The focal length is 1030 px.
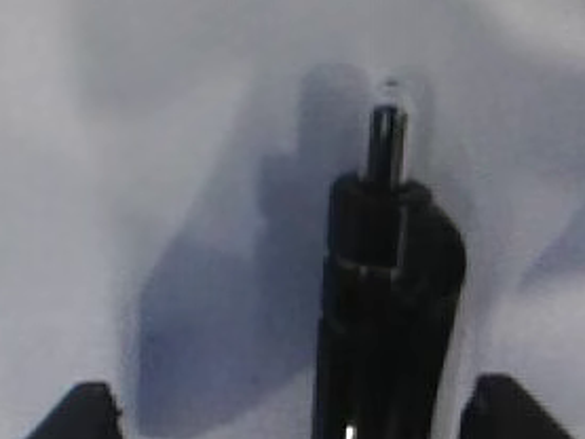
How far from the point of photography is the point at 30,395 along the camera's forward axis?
13.1cm

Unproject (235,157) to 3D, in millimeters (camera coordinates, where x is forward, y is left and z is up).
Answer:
(120, 7, 7)

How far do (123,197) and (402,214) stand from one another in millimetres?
33

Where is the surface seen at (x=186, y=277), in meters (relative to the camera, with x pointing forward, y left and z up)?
(0.125, 0.013, -0.007)

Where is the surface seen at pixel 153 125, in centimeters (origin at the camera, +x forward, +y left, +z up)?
(11.9, 1.6, 1.1)

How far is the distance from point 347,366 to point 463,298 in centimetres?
1.7

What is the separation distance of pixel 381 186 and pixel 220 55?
0.02 meters

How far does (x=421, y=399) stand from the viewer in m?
0.12

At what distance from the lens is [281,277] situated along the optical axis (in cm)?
12.5

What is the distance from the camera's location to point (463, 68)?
115 mm

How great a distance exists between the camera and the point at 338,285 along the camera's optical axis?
117 mm

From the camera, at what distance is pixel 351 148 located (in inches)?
4.68

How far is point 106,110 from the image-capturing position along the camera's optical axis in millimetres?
119

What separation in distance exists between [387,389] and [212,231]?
0.091 feet

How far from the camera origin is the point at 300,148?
119 mm

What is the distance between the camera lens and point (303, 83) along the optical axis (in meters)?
0.12

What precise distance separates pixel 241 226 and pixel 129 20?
27 millimetres

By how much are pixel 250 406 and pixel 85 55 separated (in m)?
0.05
